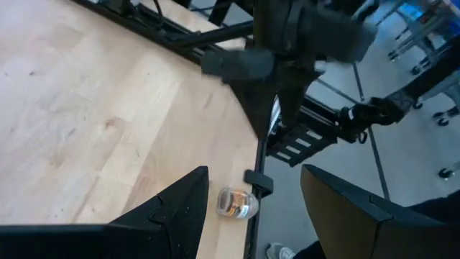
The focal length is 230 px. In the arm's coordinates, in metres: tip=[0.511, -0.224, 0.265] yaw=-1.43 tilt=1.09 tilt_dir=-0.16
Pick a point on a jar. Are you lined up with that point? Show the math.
Jar: pixel (236, 202)
Going straight down, the gripper lands: below the picture
Gap right in the picture ~ 0.113 m
Gap up in the picture ~ 0.080 m
Picture right, in the arm's axes = (cos(yaw), sin(yaw)) = (cos(-1.43), sin(-1.43)) = (0.140, -0.990)
Picture up, in the arm's axes = (-sin(yaw), cos(yaw)) = (0.990, 0.140)
Move = gap right * picture right + gap up * picture up = 0.113 * (0.140, -0.990) + 0.080 * (0.990, 0.140) = (0.095, -0.101) m
Goal = tip + move = (0.511, -0.224) + (0.095, -0.101) = (0.606, -0.325) m
Length of the move = sqrt(0.095**2 + (-0.101)**2) = 0.139 m
Lined up (within 0.02 m)? 0.139 >= 0.02, so no
